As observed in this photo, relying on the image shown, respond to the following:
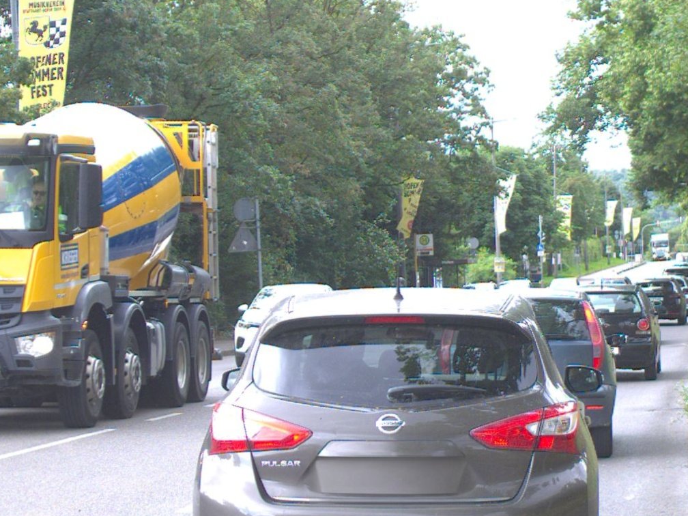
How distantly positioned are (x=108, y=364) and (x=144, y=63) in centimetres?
3008

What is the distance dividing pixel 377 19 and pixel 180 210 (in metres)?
49.3

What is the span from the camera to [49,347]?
2422 centimetres

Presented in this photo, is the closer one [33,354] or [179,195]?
[33,354]

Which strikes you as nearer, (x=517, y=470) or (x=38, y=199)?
(x=517, y=470)

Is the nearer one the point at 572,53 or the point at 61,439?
the point at 61,439

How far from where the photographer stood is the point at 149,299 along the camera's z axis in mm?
27853

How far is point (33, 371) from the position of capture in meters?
24.4

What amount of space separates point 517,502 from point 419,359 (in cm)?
77

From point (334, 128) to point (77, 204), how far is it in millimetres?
42732

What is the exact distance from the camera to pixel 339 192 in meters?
69.0

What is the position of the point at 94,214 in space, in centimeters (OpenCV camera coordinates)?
(-264, -45, 2474)

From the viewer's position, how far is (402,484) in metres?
9.54

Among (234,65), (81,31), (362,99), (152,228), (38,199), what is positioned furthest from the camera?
(362,99)

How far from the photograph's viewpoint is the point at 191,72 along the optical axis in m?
58.0

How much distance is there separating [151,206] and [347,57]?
52.6 m

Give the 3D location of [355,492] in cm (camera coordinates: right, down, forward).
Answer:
(5, 95, 952)

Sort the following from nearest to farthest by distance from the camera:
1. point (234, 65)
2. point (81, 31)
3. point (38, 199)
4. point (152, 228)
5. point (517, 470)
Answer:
point (517, 470) < point (38, 199) < point (152, 228) < point (81, 31) < point (234, 65)

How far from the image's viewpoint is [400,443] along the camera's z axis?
9.44 metres

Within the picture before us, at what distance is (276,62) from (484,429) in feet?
173

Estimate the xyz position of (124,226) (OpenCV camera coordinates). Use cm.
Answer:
(-232, -33, 2466)

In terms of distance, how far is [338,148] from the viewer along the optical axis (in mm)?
69124

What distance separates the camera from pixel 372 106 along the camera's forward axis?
79411 mm
